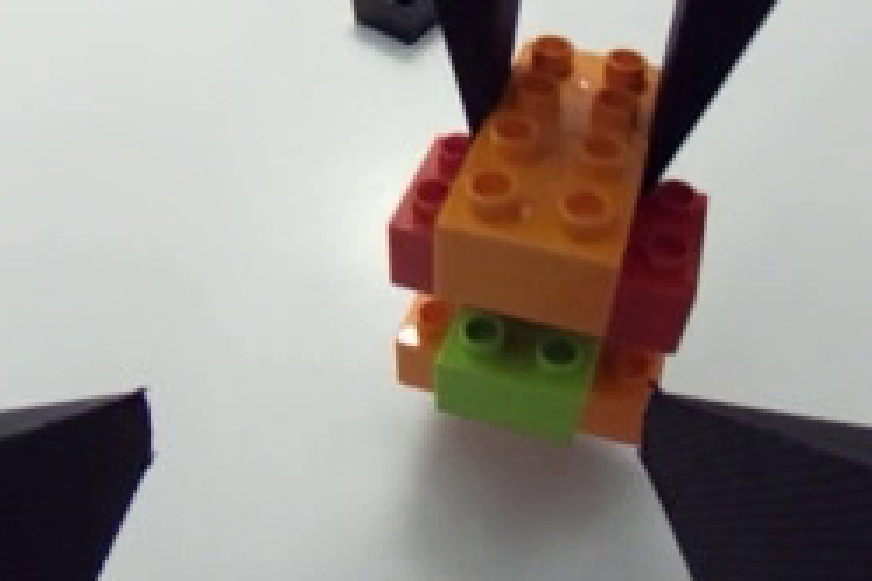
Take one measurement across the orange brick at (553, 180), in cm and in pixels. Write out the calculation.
Physical size ~ 3.0 cm
Edges: (469, 161), (636, 200)
Apparent size = sqrt((636 - 469)**2 + (200 - 161)**2) = 171 px
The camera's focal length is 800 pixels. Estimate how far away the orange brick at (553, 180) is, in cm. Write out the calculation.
Depth = focal length * physical size / apparent size = 800 * 3.0 / 171 = 14.0 cm
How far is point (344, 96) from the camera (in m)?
0.311
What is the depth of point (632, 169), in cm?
13.8
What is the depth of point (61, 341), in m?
0.248
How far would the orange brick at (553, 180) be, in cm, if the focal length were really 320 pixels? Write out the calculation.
Depth = focal length * physical size / apparent size = 320 * 3.0 / 171 = 5.6 cm
